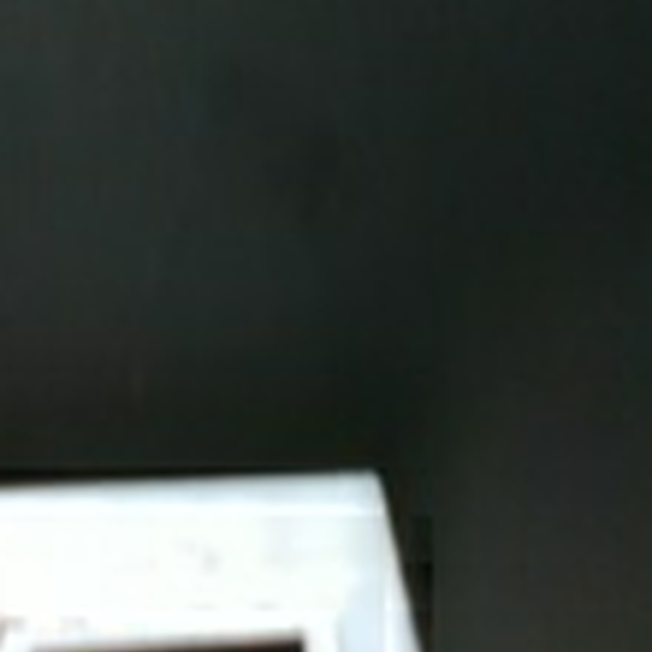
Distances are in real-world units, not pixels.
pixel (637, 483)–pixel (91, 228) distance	60mm
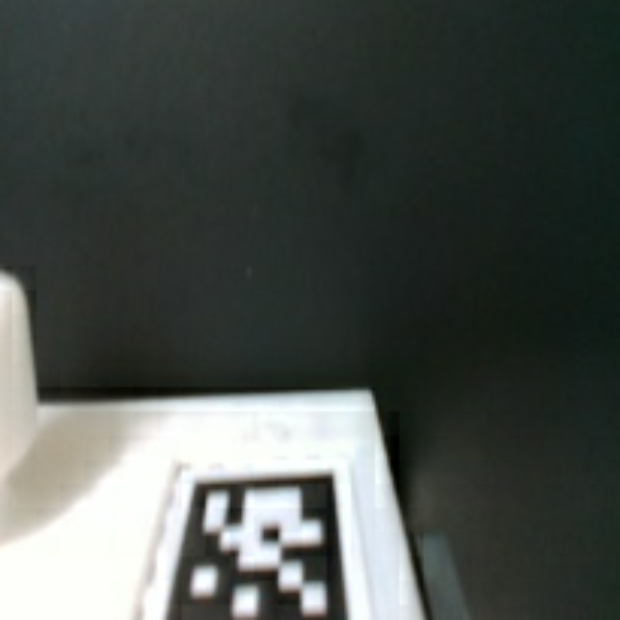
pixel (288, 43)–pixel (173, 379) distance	39mm
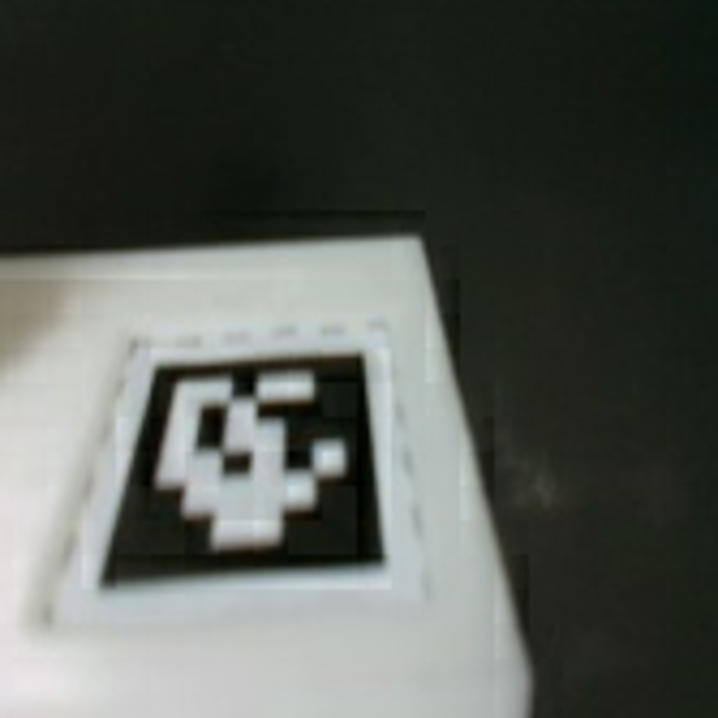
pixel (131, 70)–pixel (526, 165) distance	77mm
